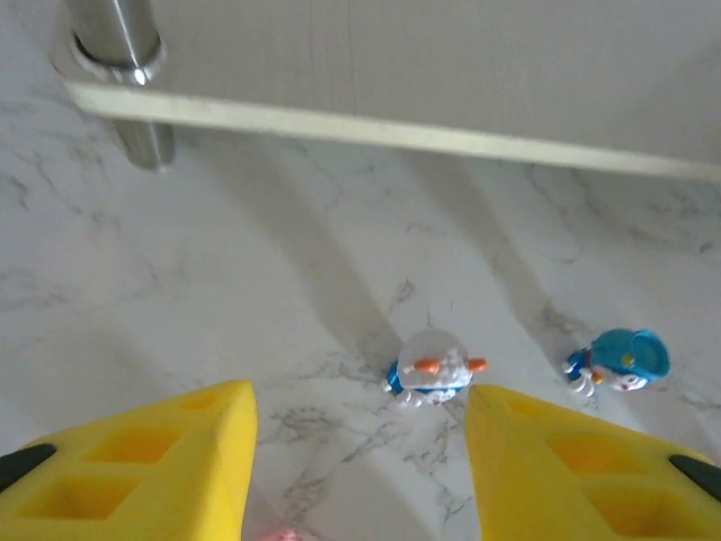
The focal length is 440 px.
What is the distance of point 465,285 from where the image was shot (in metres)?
0.236

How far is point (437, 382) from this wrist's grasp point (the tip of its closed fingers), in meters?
0.082

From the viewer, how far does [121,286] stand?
19.0 cm

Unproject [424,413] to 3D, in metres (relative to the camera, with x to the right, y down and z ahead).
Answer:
(0.031, 0.068, 0.207)

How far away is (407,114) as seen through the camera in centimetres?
18.0

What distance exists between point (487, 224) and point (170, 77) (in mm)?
176

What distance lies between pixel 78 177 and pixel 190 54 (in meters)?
0.086

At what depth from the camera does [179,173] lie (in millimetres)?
214

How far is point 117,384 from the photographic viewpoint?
177 mm

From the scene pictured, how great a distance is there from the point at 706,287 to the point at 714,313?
0.017 m

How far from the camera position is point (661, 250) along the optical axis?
0.933ft

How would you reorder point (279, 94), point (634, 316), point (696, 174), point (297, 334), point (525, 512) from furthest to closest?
point (634, 316), point (696, 174), point (297, 334), point (279, 94), point (525, 512)

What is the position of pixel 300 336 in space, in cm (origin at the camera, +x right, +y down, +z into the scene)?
(-2.7, 3.1, 20.4)

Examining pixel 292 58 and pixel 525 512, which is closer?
pixel 525 512

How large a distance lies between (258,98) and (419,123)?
0.064 metres

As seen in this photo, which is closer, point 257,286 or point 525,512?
point 525,512

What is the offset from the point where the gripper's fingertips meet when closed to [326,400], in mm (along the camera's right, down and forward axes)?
(-16, 29, 102)

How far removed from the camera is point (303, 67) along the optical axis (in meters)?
0.173

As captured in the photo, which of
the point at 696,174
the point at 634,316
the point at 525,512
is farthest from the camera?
the point at 634,316

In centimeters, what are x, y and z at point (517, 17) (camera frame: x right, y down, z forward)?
(8.0, -12.6, 22.0)

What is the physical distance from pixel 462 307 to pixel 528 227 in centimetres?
7.1

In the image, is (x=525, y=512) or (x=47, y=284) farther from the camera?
(x=47, y=284)

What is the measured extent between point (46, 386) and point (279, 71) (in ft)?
0.501

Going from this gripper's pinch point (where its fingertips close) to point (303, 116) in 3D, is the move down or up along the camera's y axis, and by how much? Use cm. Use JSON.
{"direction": "up", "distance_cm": 8.8}

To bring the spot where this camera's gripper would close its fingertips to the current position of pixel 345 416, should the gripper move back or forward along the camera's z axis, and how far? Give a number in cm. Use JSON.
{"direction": "forward", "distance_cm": 10.2}

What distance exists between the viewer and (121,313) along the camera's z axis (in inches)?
7.34

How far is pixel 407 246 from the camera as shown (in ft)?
0.770
